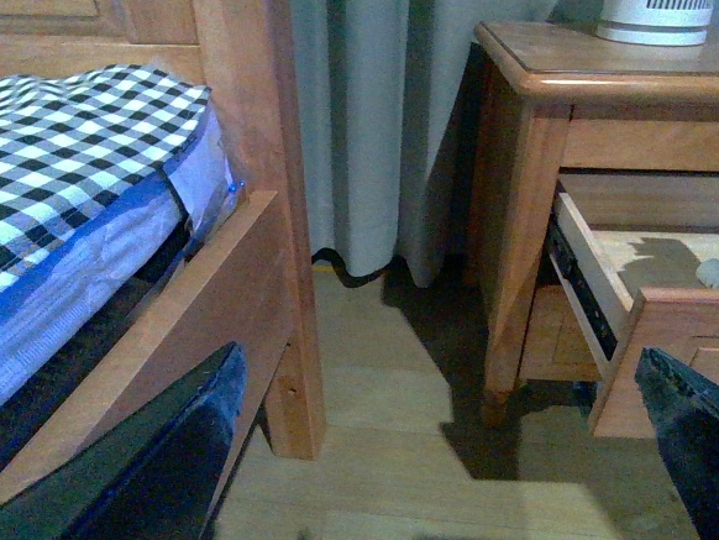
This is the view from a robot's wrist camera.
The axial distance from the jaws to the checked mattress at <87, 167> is 18 cm.
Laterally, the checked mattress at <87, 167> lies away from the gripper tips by 17 cm to the left.
